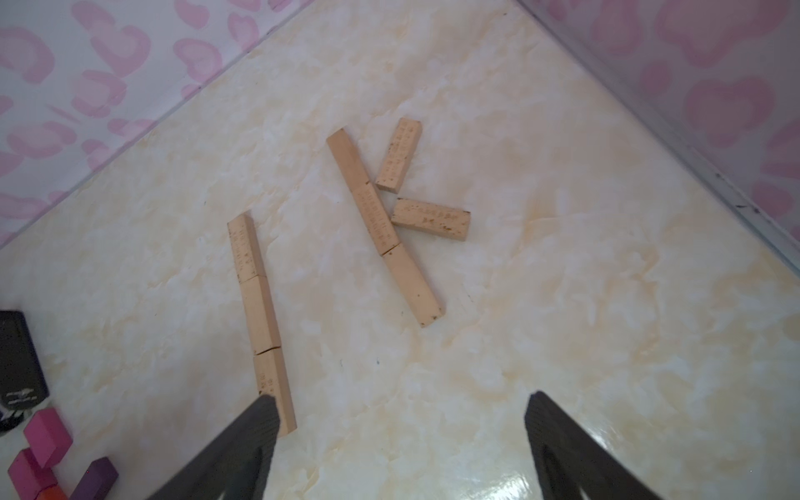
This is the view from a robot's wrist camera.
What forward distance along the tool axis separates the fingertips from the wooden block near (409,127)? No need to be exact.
26 centimetres.
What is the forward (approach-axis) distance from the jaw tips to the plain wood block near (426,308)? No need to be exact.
15 centimetres.
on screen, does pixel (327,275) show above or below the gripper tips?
Pixel (327,275) appears above the gripper tips in the picture.
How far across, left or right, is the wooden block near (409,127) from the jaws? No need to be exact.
1 centimetre to the right.
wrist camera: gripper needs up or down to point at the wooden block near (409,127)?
Up.
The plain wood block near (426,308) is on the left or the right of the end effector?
Right.
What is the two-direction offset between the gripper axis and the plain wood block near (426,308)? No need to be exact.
Move 3 centimetres to the right and 7 centimetres down.
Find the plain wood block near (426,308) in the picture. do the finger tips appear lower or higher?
In the picture, the finger tips appear lower than the plain wood block near (426,308).
